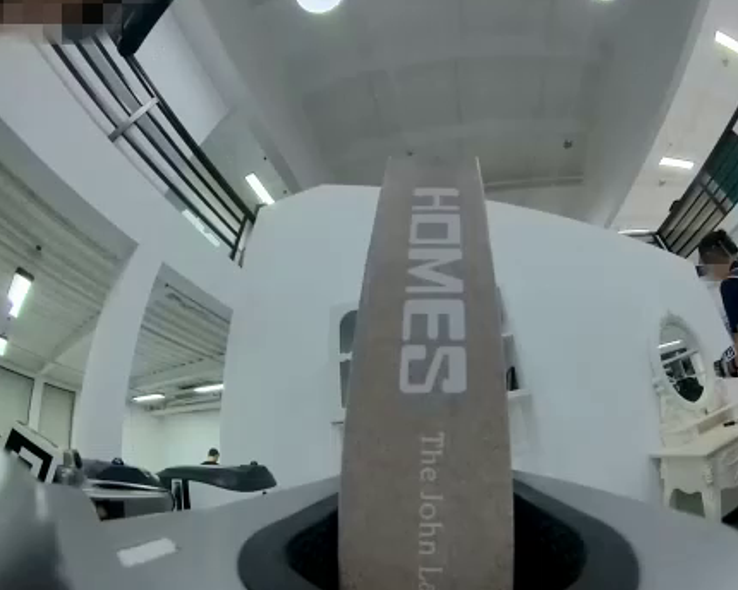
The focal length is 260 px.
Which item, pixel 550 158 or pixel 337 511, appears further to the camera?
pixel 550 158

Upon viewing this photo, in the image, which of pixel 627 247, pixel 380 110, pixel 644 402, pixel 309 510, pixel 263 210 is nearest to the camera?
pixel 309 510

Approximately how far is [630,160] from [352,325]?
519.3 centimetres

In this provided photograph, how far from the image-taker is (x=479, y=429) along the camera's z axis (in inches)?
2.70

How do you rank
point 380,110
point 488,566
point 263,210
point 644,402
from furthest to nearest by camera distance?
point 380,110 > point 263,210 > point 644,402 > point 488,566

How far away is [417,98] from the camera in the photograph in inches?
144.91

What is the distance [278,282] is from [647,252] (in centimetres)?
317.5

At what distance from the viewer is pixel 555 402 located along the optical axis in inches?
44.81

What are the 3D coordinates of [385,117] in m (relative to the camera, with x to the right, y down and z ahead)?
(0.135, -2.896, 3.969)

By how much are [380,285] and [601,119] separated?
18.900 feet

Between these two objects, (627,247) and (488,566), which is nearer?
(488,566)

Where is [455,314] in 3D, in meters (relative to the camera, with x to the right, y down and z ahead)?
(0.032, 0.007, 0.092)

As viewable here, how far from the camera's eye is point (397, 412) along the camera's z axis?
0.259 feet

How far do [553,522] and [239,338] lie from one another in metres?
2.315

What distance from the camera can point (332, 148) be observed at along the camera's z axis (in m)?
4.415

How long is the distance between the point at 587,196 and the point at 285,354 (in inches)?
233.49

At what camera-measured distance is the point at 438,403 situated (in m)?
0.077

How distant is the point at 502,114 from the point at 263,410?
201.41 inches

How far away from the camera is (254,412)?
1669 millimetres

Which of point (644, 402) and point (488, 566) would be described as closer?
point (488, 566)

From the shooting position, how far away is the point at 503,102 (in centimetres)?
344.9

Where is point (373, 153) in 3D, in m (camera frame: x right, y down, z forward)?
(-0.009, -2.483, 4.457)

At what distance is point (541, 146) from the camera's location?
151.01 inches
